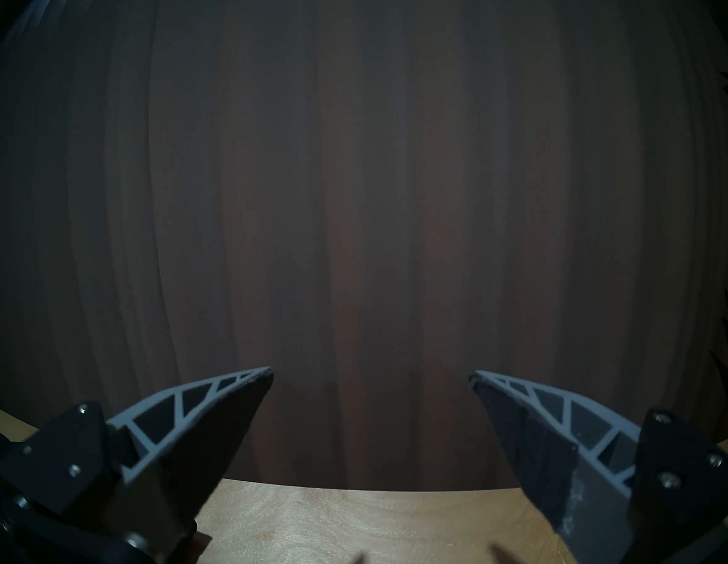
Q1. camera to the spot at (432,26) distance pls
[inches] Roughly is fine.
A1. 23 in

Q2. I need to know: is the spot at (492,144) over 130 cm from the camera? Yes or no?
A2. no

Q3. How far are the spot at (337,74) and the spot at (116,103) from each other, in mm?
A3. 624 mm

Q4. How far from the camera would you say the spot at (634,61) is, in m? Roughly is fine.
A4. 0.54 m

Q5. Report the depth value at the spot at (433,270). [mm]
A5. 709 mm

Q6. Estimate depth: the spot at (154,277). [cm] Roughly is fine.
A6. 79 cm

